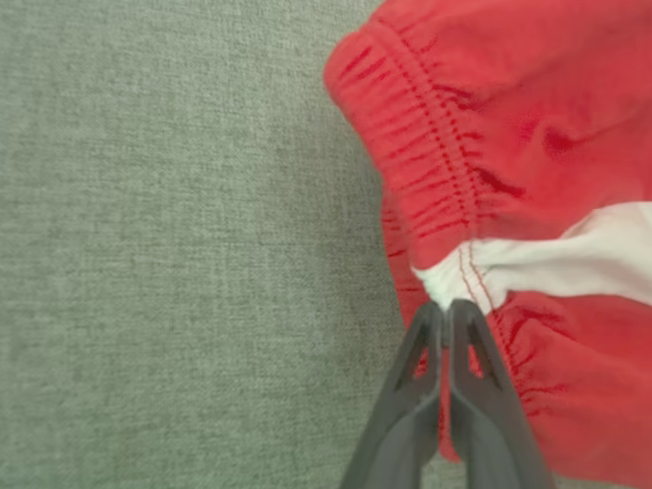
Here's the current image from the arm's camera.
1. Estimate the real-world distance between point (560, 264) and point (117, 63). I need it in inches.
5.5 inches
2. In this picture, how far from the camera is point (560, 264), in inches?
4.6 inches
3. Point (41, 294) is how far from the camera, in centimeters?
12.9 centimeters
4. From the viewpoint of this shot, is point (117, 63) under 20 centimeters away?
Yes
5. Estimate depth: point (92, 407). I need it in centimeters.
12.1 centimeters
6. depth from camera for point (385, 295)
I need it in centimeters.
14.6 centimeters
